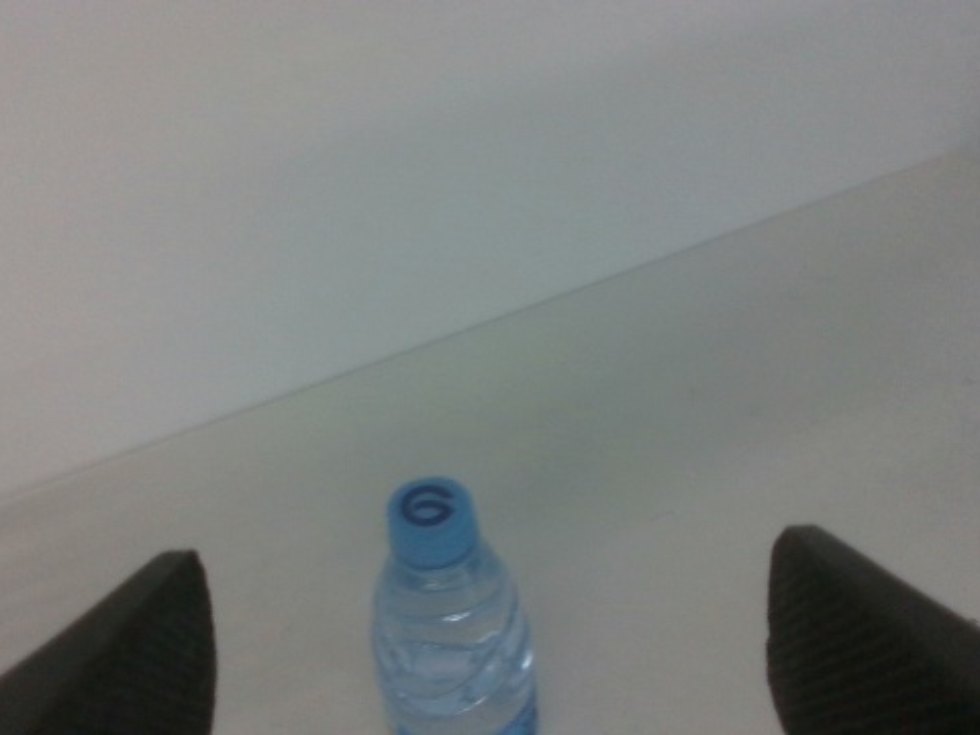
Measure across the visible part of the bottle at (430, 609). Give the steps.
Physical size ≈ 5.7 cm
Edges: (374, 613), (521, 603)
Size in pixels = √((521 − 374)² + (613 − 603)²) = 147 px
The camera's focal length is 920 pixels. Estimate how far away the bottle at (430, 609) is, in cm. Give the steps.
Depth = focal length × physical size / size in pixels = 920 × 5.7 / 147 = 35.7 cm
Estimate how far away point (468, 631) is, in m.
0.33
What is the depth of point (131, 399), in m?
0.58
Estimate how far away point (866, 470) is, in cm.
55.4
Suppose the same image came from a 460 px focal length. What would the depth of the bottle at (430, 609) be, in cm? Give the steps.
Depth = focal length × physical size / size in pixels = 460 × 5.7 / 147 = 17.8 cm
